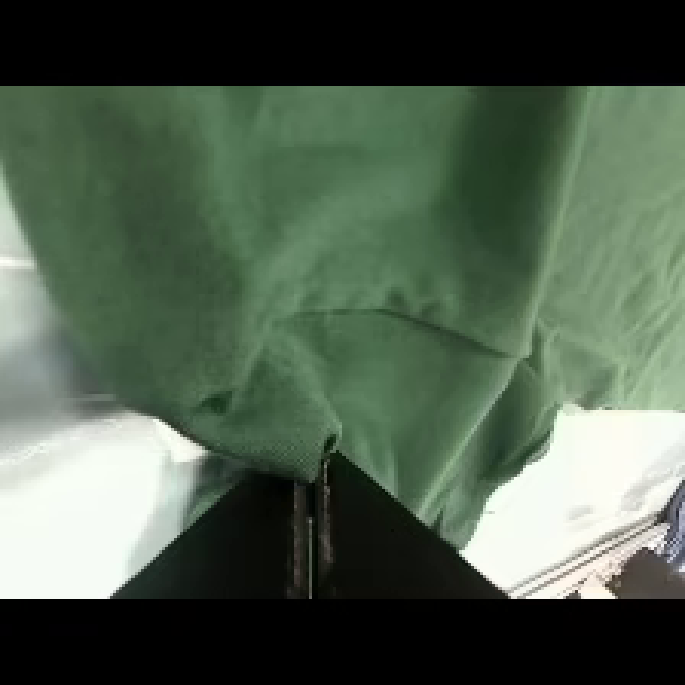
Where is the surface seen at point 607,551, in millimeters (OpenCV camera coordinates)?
(229, 158, 586)

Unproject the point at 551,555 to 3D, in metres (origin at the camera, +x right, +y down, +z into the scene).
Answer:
(0.154, 0.133, 0.486)

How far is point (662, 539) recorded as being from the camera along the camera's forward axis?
70.0cm

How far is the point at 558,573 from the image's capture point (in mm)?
520

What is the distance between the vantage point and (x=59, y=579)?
16.6 centimetres

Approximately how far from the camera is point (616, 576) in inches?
25.18

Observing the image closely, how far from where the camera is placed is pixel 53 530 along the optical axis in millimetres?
155

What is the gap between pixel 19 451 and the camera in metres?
0.137

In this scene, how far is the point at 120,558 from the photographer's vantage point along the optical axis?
176mm

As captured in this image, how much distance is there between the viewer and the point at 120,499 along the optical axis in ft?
0.537

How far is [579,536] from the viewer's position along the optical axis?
0.510 m
